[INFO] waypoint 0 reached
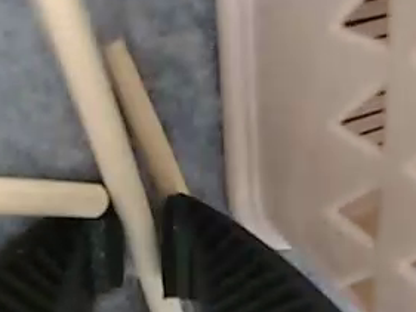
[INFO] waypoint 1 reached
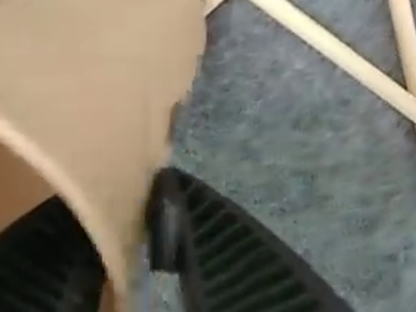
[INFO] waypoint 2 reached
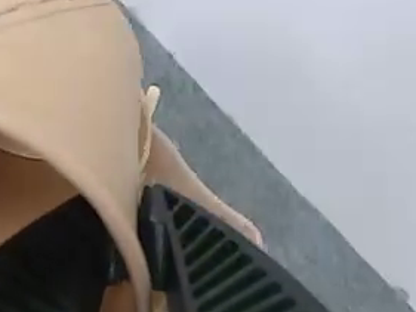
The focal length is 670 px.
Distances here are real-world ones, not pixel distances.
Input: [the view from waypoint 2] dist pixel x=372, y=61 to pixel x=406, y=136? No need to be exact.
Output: 2 in
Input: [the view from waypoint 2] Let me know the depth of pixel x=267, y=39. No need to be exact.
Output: 18 in
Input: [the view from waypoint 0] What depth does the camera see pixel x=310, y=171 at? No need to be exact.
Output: 5 in
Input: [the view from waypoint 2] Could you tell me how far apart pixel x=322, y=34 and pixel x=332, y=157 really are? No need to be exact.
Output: 4 in
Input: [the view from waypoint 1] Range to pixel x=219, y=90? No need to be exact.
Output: 8 in
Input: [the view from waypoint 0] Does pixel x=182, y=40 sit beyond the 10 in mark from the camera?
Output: No
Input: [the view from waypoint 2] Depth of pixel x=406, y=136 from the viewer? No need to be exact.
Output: 18 in
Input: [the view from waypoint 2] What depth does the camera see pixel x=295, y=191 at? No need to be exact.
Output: 21 in
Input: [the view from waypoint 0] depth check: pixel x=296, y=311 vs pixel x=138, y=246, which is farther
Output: Pixel x=138, y=246
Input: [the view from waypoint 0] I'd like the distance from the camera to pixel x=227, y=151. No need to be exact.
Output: 6 in
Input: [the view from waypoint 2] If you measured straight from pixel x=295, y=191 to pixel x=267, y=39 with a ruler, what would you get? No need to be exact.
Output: 5 in
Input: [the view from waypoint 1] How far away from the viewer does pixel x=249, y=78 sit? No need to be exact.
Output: 8 in
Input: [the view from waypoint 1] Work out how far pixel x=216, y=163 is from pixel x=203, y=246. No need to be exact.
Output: 4 in
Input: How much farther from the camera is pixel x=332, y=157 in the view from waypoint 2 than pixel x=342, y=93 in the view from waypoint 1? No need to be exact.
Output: 11 in
